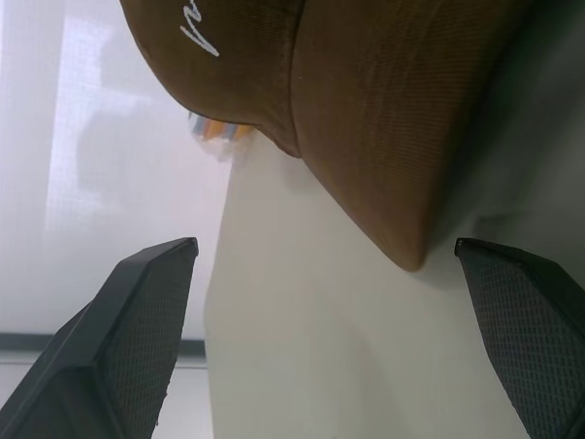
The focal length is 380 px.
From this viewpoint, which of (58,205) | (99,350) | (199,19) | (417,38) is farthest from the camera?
(58,205)

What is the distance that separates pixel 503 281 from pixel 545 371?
2.0cm

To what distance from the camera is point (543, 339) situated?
69 millimetres

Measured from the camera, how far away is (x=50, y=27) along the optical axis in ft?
1.817

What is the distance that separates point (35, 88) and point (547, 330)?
0.721 metres

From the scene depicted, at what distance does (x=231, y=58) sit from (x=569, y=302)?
5.66 inches

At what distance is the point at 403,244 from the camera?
4.88 inches

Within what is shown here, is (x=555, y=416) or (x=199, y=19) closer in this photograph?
(x=555, y=416)

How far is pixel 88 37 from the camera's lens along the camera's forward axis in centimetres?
57.5

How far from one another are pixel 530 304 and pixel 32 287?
0.974 meters

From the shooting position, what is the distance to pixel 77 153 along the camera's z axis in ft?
2.219

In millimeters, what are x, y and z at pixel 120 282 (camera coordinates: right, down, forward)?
(-32, 12, 71)

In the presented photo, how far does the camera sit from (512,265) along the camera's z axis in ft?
0.257

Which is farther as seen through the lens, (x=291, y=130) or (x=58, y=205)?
(x=58, y=205)

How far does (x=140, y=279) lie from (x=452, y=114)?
0.247 feet

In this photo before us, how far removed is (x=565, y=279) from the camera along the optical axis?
0.236 feet

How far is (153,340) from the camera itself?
73 millimetres

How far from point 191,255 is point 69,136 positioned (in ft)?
2.208

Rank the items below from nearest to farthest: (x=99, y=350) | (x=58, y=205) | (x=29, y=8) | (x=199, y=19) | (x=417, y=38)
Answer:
(x=99, y=350) < (x=417, y=38) < (x=199, y=19) < (x=29, y=8) < (x=58, y=205)

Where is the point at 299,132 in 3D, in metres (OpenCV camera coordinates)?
(0.003, -0.036, 0.158)

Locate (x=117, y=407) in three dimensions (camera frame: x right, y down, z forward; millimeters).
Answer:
(-28, 30, 61)

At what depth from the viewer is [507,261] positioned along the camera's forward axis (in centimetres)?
8.1

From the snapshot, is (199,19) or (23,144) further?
(23,144)
